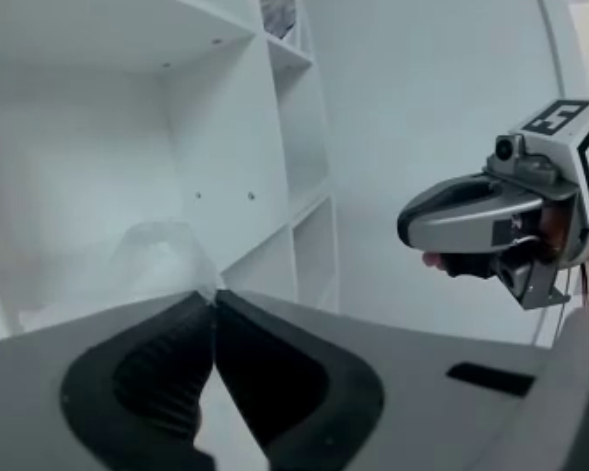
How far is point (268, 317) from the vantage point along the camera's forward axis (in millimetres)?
97

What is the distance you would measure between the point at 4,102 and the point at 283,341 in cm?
43.1

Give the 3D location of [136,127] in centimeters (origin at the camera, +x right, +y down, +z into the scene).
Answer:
(-28.7, -19.3, 40.0)

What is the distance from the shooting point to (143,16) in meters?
0.20

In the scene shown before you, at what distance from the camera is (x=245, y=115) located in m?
0.40

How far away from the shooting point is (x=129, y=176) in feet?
1.33

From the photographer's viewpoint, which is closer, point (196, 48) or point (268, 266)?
point (196, 48)

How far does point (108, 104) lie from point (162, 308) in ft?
1.42

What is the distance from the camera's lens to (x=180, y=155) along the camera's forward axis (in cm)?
49.0

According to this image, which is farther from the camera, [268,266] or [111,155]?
[268,266]

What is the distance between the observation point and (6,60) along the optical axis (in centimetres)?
15.9

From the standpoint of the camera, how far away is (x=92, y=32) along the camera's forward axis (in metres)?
0.19

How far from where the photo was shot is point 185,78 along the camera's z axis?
0.41 meters

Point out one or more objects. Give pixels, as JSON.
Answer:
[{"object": "pack", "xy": [155, 252]}]

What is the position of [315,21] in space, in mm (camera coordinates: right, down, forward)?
(133, -782, 821)

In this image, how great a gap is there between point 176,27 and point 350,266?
106.4 centimetres

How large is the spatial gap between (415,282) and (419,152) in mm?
492

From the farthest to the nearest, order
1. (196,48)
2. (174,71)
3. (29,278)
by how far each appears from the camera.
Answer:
(174,71)
(196,48)
(29,278)
